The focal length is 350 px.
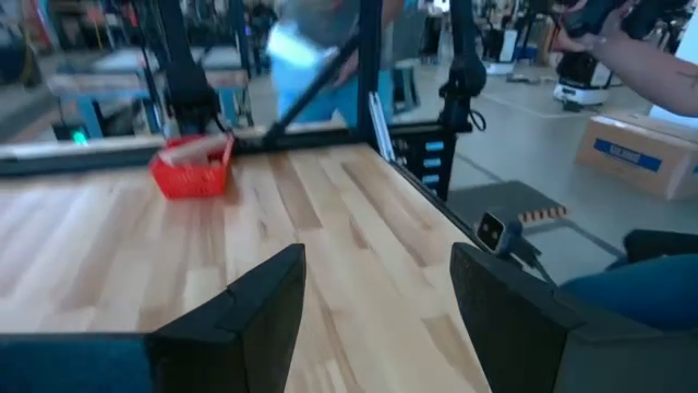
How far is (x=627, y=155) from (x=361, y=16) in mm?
2704

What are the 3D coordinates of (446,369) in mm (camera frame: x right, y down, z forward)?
(84, 150, 311)

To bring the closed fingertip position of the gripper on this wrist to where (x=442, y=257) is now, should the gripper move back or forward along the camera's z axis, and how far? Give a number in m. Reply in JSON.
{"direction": "forward", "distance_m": 0.341}

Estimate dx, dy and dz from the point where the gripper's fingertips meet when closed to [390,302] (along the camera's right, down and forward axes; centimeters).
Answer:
(3.2, 9.2, 27.0)

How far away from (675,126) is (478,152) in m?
1.385

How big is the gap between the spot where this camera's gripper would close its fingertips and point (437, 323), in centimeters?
28.0

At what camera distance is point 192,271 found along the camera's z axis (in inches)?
16.54

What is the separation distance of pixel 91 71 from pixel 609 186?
326.6 cm

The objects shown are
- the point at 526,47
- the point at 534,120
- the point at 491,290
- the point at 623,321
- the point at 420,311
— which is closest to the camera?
the point at 623,321

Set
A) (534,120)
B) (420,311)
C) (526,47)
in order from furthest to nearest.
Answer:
(526,47) → (534,120) → (420,311)

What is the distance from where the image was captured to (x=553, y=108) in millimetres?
4338

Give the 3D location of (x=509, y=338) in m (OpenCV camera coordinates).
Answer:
(0.034, 0.030, 0.076)

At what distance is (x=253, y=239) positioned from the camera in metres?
0.479

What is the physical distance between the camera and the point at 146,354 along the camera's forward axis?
35 millimetres

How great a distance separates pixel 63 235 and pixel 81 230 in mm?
20

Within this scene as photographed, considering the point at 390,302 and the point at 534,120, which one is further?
the point at 534,120

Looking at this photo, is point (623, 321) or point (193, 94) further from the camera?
point (193, 94)

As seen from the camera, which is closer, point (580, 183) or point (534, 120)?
point (580, 183)

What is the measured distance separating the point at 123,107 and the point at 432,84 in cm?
245.2

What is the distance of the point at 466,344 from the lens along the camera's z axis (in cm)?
33.4

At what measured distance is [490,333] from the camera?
0.275 feet

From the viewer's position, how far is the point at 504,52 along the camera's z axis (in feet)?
14.825

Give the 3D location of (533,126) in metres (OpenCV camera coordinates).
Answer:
(1.957, -0.791, 3.772)

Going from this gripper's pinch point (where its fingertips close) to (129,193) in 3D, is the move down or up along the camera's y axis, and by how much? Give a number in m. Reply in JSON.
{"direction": "up", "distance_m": 0.029}

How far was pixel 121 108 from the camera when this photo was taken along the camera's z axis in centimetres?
196.8

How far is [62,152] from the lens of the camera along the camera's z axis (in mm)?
688

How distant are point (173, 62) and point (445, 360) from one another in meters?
0.630
